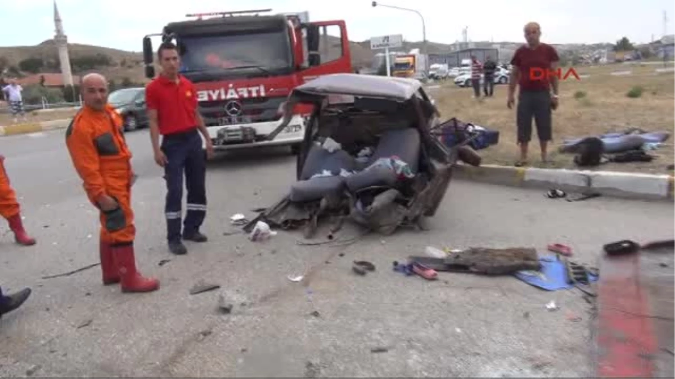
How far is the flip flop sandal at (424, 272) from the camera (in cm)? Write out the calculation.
Edges: (411, 266), (438, 277)
Actual size ≈ 21.1 cm
Size in pixels = √((438 − 411)² + (277 − 266)²) = 29 px
Focal length ≈ 640 px
Distance from the camera = focal length × actual size ÷ size in pixels = 640 × 21.1 ÷ 29 = 465.7 cm
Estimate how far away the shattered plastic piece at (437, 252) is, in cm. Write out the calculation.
Edges: (424, 249), (446, 256)
Actual size ≈ 18.6 cm
Size in pixels = √((446 − 424)² + (256 − 249)²) = 23 px
Distance from the camera = focal length × actual size ÷ size in pixels = 640 × 18.6 ÷ 23 = 517.6 cm
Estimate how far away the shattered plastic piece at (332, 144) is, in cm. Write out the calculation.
Edges: (325, 139), (341, 149)
Actual size ≈ 20.3 cm
Size in pixels = √((341 − 325)² + (149 − 139)²) = 19 px
Distance from the camera = focal length × actual size ÷ size in pixels = 640 × 20.3 ÷ 19 = 683.8 cm
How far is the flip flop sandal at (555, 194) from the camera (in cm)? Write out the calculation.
Edges: (546, 194), (566, 193)
Actual size ≈ 22.3 cm
Size in pixels = √((566 − 546)² + (194 − 193)²) = 20 px
Distance from the camera = focal length × actual size ÷ size in pixels = 640 × 22.3 ÷ 20 = 713.6 cm
